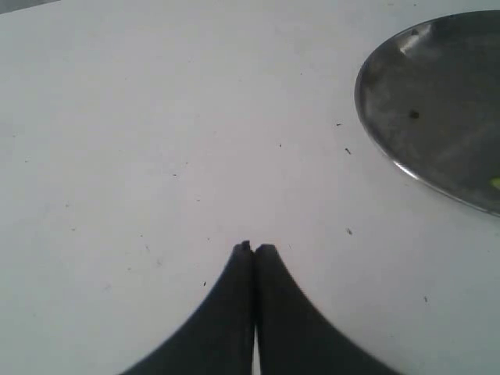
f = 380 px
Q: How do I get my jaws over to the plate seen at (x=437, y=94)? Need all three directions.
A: right by 155 millimetres, up by 18 millimetres, forward by 222 millimetres
